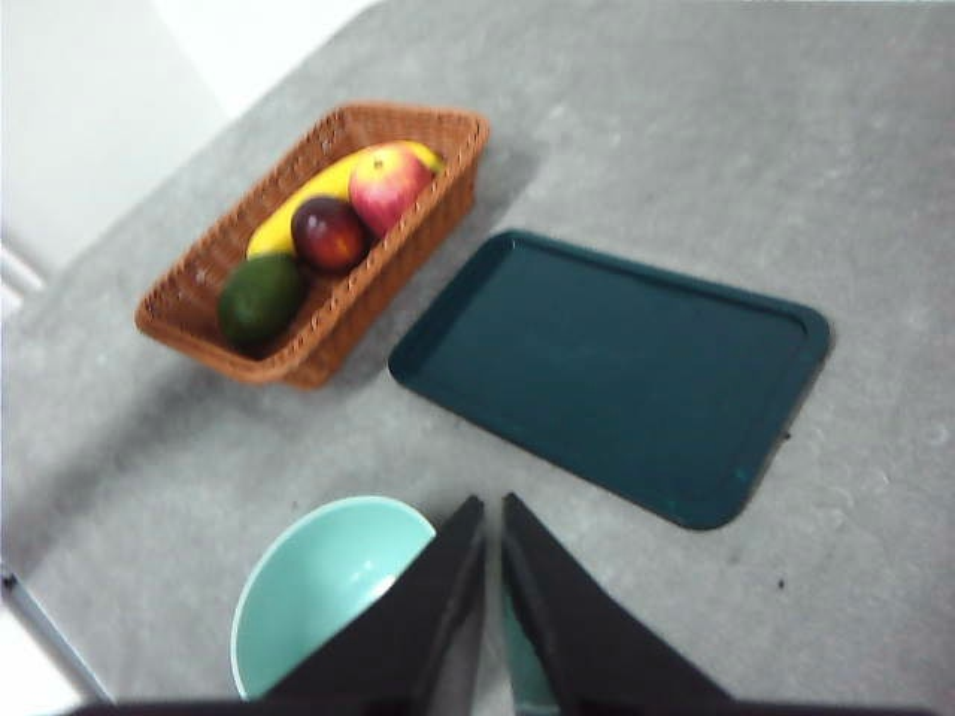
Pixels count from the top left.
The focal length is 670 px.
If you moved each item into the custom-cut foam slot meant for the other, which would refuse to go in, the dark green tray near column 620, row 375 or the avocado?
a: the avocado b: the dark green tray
b
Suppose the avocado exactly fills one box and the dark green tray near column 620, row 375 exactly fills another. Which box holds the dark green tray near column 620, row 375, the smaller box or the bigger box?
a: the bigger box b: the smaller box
a
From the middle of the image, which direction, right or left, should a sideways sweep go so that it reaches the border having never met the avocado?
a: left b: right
b
